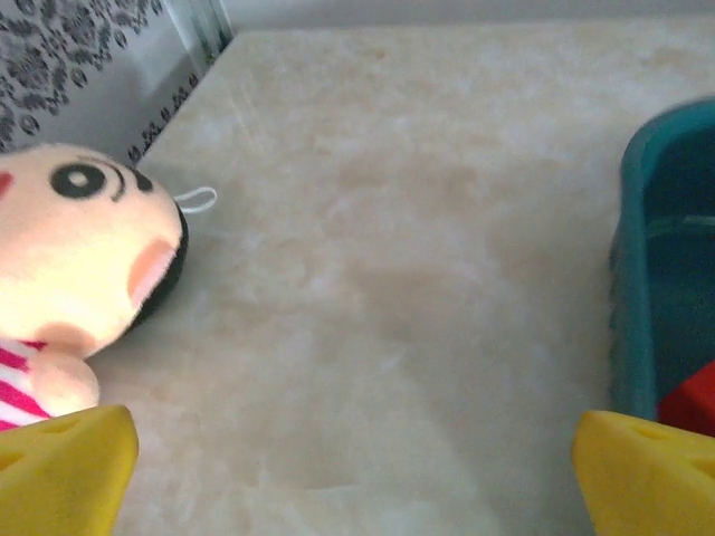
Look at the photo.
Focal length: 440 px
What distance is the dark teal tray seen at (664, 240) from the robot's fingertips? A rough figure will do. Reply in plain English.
I estimate 20 cm.

